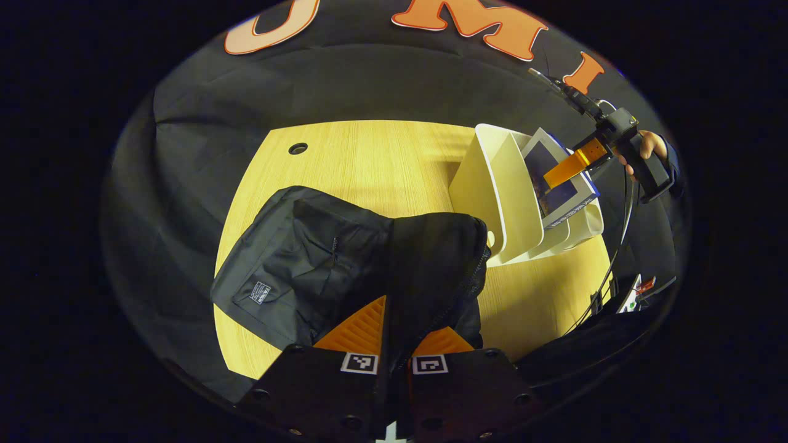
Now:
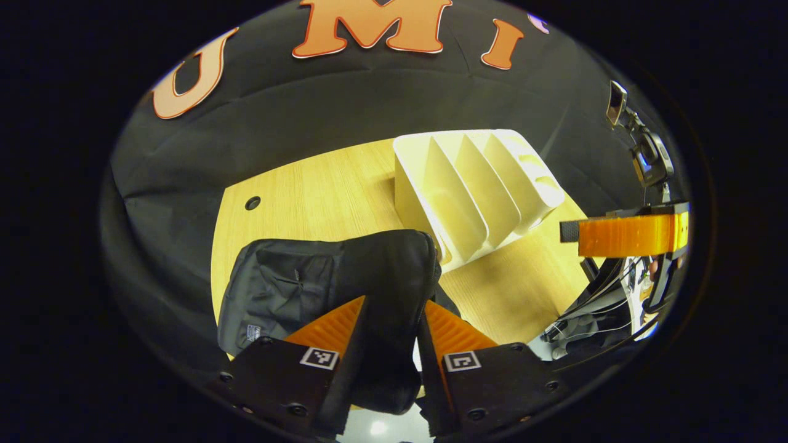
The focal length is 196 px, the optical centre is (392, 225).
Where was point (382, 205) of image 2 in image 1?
[436, 184]
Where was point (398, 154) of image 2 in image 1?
[479, 140]
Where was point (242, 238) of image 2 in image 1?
[277, 180]
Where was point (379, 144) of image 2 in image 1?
[441, 127]
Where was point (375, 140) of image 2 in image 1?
[440, 122]
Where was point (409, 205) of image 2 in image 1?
[471, 195]
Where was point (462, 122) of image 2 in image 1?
[526, 130]
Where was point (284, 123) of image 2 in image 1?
[358, 79]
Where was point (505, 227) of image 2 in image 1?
[549, 242]
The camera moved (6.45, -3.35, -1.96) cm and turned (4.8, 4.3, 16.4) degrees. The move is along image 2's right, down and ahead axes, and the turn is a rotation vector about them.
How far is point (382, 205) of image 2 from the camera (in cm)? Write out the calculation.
Match in image 1: (436, 184)
Lens distortion: small
With the camera's turn undone = (436, 184) rotated by (-4.8, -4.3, -16.4) degrees = (410, 193)
Parallax in x = 410 - 382 = 28 px
Pixels from centre = 410 - 392 = 18 px
Depth = (focal length * move right - pixels from centre * move ahead) / parallax = (196 * 6.45 - 18 * (-1.96)) / 28 = (1264.2 - (-35.28)) / 28 = 1299.48 / 28 = 46.4 cm
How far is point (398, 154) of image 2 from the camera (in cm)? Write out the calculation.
Match in image 1: (479, 140)
Lens distortion: too large to triangulate
Estimated depth ≈ 31.4 cm
